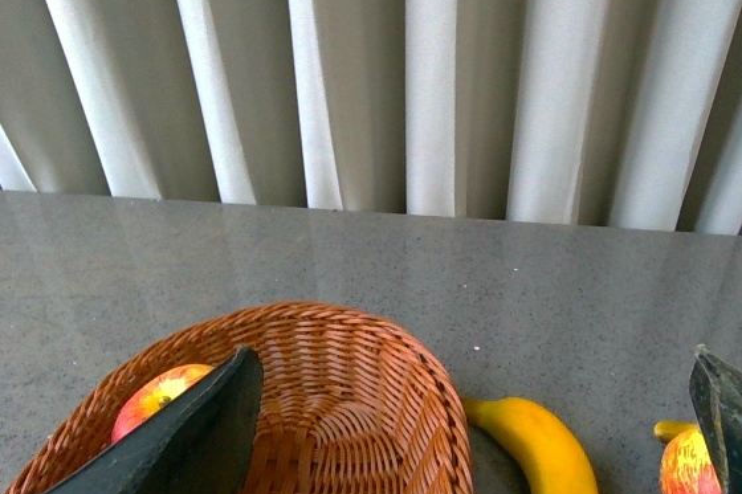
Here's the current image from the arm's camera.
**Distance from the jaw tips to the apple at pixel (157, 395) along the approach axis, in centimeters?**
Approximately 14.8 cm.

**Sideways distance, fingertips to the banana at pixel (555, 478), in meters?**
0.072 m right, roughly.

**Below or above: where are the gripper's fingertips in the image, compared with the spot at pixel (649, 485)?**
In the image, the gripper's fingertips are above the spot at pixel (649, 485).

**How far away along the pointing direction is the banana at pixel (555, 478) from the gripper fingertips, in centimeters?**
About 13.2 cm.

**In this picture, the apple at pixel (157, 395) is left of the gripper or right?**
Left, no doubt.

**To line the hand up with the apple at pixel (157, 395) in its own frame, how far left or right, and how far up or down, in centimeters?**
Go 16.4 cm left and 15.5 cm down.

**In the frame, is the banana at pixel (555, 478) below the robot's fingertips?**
Yes.

